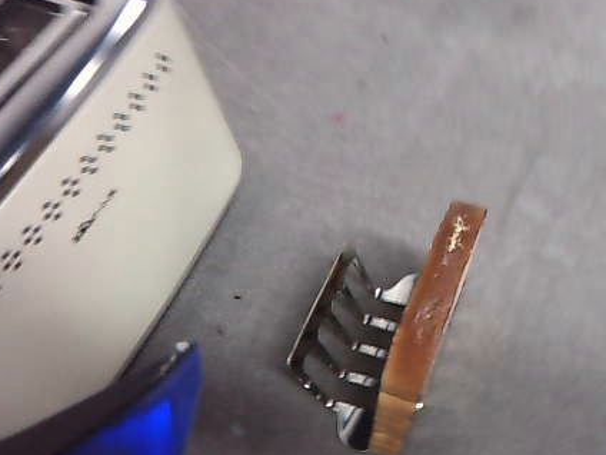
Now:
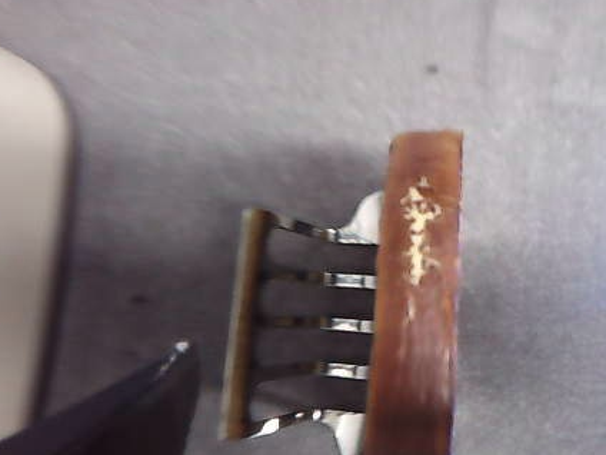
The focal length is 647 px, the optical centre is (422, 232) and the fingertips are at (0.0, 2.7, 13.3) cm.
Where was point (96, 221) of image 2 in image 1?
[229, 241]
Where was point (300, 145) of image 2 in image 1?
[375, 234]
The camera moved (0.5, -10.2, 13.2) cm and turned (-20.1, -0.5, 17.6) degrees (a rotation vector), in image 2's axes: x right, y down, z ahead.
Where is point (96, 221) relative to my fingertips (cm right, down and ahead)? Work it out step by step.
Same point in image 1: (229, 241)
Lens distortion: small
With the camera's turn undone = (229, 241) rotated by (20.1, 0.5, -17.6) degrees = (204, 71)
Parallax in y = 71 − 221 = -150 px
Pixels from centre = 71 − 232 = -161 px
Depth = (focal length × move down − pixels from centre × move ahead) ÷ parallax = (647 × (-10.2) − (-161) × 13.2) ÷ (-150) = (-6599.4 − (-2125.2)) ÷ (-150) = -4474.2 ÷ (-150) = 29.8 cm
Right of the camera = (x − centre x) × depth ÷ focal length = (96 − 422) × 29.8 ÷ 647 = -15.0 cm
Down from the camera = (y − centre y) × depth ÷ focal length = (221 − 232) × 29.8 ÷ 647 = -0.5 cm
From the fingertips = (right, down, depth) − fingertips = (-15.0, -0.5, 29.8) − (0.0, 2.7, 13.3) = (-15.0, -3.2, 16.5) cm
Between the fingers? no
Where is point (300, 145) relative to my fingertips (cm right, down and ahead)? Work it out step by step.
Same point in image 1: (375, 234)
Lens distortion: small
With the camera's turn undone = (375, 234) rotated by (20.1, 0.5, -17.6) degrees = (345, 16)
Parallax in y = 16 − 145 = -129 px
Pixels from centre = 16 − 232 = -216 px
Depth = (focal length × move down − pixels from centre × move ahead) ÷ parallax = (647 × (-10.2) − (-216) × 13.2) ÷ (-129) = (-6599.4 − (-2851.2)) ÷ (-129) = -3748.2 ÷ (-129) = 29.1 cm
Right of the camera = (x − centre x) × depth ÷ focal length = (300 − 422) × 29.1 ÷ 647 = -5.5 cm
Down from the camera = (y − centre y) × depth ÷ focal length = (145 − 232) × 29.1 ÷ 647 = -3.9 cm
From the fingertips = (right, down, depth) − fingertips = (-5.5, -3.9, 29.1) − (0.0, 2.7, 13.3) = (-5.5, -6.6, 15.8) cm
Between the fingers? no
